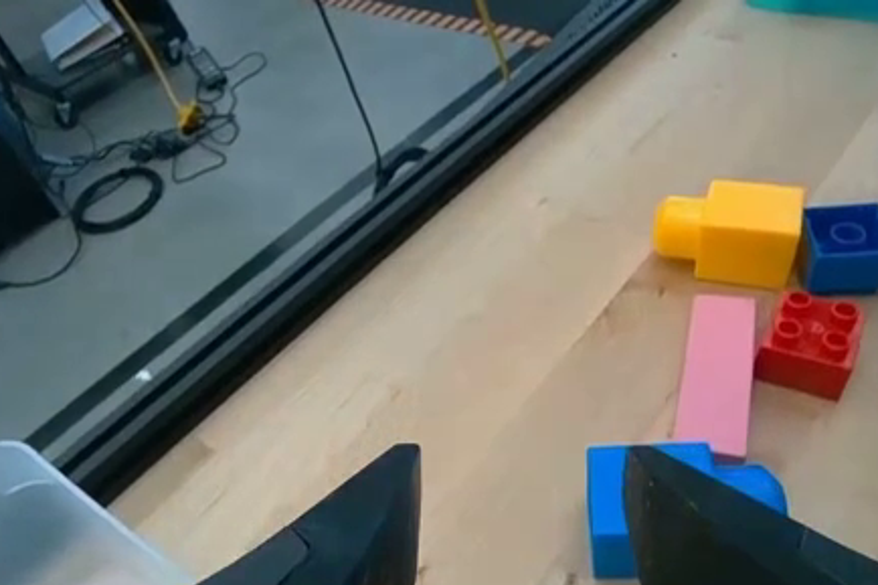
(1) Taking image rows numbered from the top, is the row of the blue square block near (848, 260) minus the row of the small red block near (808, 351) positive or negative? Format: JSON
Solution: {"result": "negative"}
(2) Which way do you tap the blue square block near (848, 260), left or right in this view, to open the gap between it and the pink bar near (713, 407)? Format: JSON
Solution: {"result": "right"}
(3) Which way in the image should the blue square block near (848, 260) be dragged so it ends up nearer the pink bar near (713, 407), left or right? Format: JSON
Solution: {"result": "left"}
